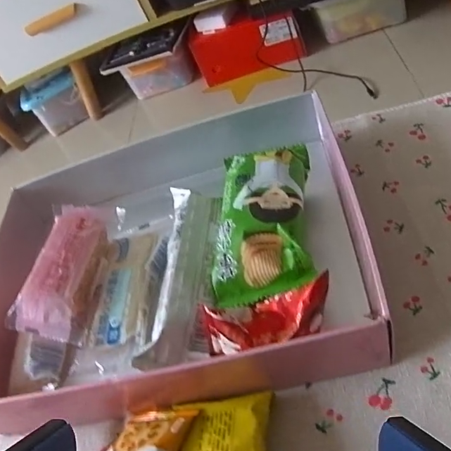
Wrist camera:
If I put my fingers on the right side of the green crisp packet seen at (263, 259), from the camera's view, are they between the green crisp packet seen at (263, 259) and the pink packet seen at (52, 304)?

No

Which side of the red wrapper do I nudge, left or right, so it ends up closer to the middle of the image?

Right

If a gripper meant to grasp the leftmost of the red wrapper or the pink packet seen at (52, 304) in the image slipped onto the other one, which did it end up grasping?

The red wrapper

